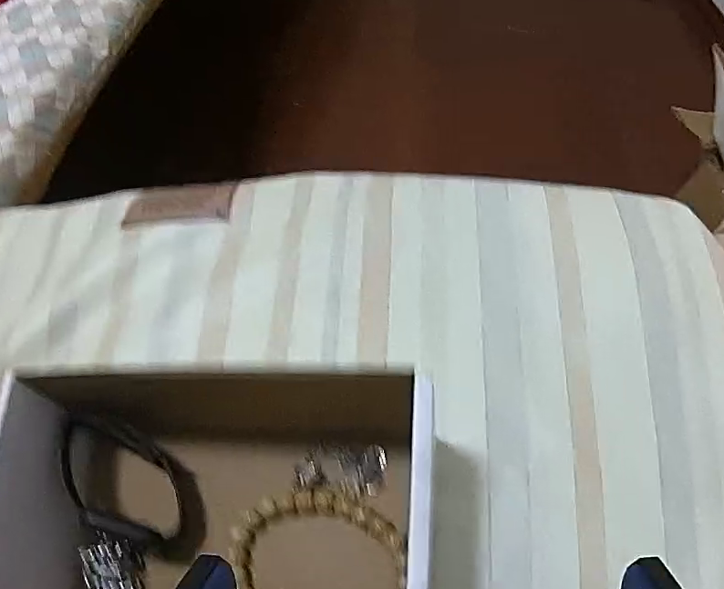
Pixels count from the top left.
- Distance (the open cardboard box near (x=17, y=523), the point at (x=352, y=567)): 15 cm
- the cushion near (x=569, y=359) → the silver pendant near (x=110, y=569) length: 23 cm
- more remote of the open cardboard box near (x=17, y=523) and the cushion near (x=569, y=359): the cushion
- the silver pendant near (x=110, y=569) distance from lens: 22 cm
- depth reading for the point at (x=416, y=152): 97 cm
- depth to the point at (x=621, y=199): 29 cm
